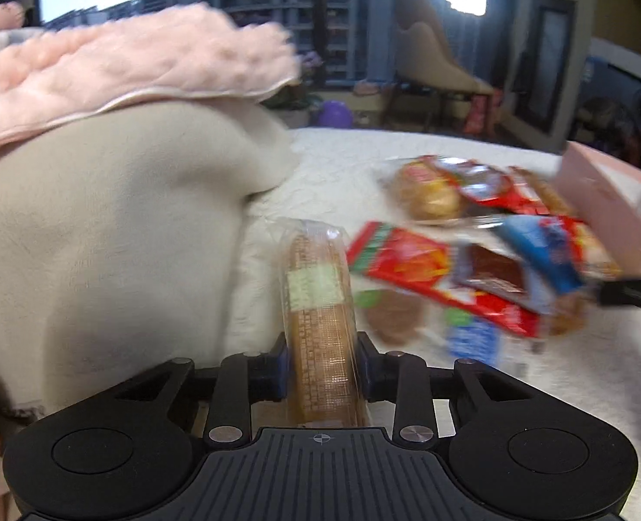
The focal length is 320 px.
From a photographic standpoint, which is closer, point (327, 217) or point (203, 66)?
point (203, 66)

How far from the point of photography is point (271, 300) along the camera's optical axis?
0.207 metres

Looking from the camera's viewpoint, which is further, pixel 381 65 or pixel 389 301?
pixel 381 65

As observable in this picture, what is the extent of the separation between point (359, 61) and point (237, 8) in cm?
93.7

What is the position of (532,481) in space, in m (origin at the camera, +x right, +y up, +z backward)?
(0.039, -0.040, -0.039)

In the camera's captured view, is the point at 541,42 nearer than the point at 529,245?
No

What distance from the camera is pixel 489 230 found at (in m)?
0.258

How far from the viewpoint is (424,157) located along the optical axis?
29.2 centimetres

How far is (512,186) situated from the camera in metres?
0.256

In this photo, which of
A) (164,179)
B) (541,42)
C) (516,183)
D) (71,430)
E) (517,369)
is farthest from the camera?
(541,42)

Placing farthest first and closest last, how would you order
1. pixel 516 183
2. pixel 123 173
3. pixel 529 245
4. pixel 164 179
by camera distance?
pixel 516 183
pixel 529 245
pixel 164 179
pixel 123 173

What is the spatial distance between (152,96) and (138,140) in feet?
0.087

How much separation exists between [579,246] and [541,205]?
3.12 inches

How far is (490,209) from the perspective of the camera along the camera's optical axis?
25.5cm

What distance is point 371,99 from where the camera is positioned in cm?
192.9

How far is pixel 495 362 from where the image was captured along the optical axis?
171 millimetres

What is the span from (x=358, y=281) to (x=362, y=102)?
79.69 inches

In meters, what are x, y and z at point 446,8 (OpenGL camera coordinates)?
(0.902, 1.822, -1.689)

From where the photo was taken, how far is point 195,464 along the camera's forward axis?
0.051 meters

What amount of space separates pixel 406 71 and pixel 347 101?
1.648 feet

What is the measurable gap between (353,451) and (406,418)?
0.017m

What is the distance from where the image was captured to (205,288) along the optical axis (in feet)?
0.571

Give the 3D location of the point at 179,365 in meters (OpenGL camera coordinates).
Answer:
(-0.042, -0.031, -0.087)
